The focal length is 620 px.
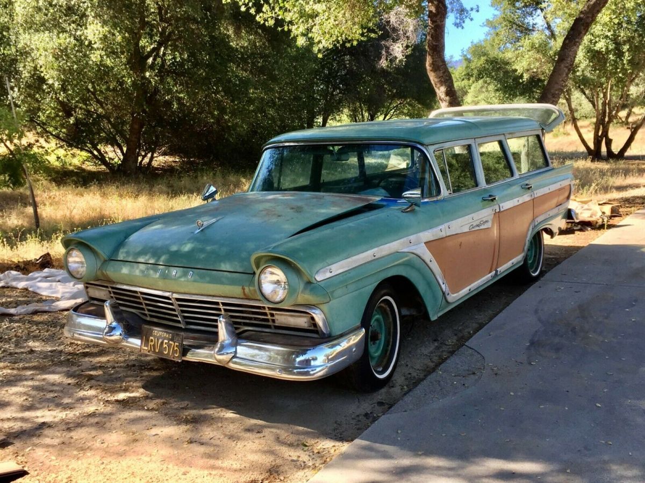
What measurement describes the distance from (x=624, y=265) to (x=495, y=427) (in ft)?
13.8

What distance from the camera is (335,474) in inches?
117

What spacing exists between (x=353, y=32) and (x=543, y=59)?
1305 cm

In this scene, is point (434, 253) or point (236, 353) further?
point (434, 253)

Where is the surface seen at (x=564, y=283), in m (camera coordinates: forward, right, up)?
(6.23, 2.44, -0.42)

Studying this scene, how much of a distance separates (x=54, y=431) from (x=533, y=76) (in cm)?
2474

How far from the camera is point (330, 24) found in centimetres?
1144

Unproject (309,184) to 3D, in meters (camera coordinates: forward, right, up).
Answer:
(4.86, -0.10, 0.45)

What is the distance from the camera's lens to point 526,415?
3.51 m

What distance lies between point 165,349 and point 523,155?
4.02 meters

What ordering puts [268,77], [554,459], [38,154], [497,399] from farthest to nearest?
[268,77]
[38,154]
[497,399]
[554,459]

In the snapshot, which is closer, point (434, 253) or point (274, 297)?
point (274, 297)

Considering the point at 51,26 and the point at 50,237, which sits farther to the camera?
the point at 51,26

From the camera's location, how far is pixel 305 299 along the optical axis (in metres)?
3.24

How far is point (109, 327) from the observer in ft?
12.4

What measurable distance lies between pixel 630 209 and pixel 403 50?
10723 mm

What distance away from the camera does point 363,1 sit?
1131 cm

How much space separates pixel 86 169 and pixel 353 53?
37.8ft

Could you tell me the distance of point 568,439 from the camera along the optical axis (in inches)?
127

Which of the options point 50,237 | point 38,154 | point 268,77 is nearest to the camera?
point 50,237

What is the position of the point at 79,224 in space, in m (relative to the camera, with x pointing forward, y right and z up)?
(11.25, -4.43, 0.31)

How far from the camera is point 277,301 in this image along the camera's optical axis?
3248 mm

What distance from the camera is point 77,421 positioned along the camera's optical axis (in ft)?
11.8
